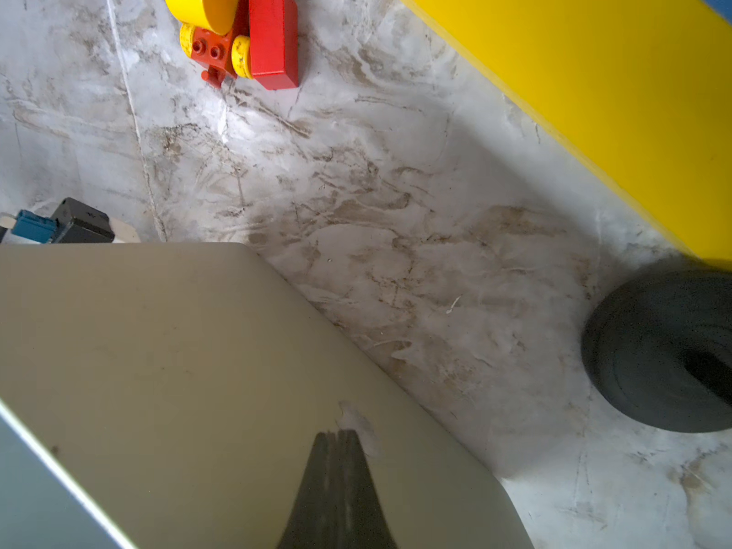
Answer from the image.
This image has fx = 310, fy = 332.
Find the depth of pixel (308, 79).
=> approximately 9.9 inches
Which is nearer to us in this shot, pixel (37, 183) or pixel (320, 149)?
=> pixel (320, 149)
how far away is pixel (309, 214) from the camera in this shot
=> approximately 10.6 inches
checking depth order, pixel (180, 127) or pixel (679, 76) nearer the camera?
=> pixel (679, 76)
